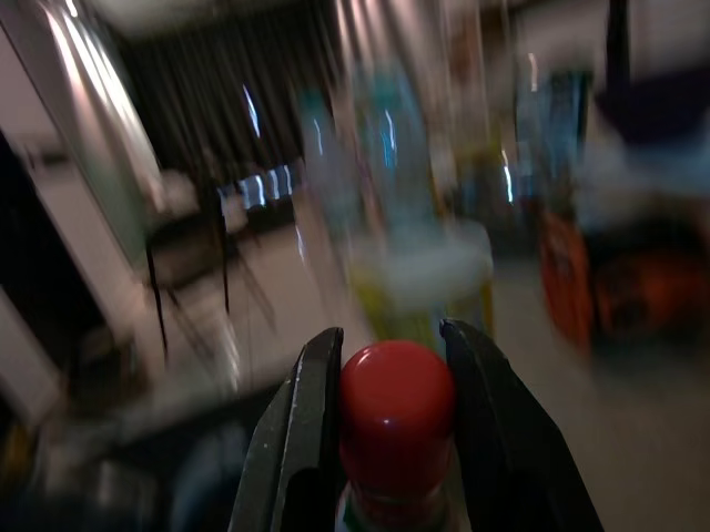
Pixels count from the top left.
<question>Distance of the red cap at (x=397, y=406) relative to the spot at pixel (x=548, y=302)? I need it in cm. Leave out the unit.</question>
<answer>32.5</answer>
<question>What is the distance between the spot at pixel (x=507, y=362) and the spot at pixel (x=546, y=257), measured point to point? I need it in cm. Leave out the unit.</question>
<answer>30.2</answer>
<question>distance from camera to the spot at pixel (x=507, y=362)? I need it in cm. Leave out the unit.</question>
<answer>8.3</answer>
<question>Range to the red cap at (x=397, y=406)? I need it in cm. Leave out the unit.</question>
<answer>8.3</answer>
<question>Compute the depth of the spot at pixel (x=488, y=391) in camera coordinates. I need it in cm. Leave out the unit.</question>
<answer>7.5</answer>
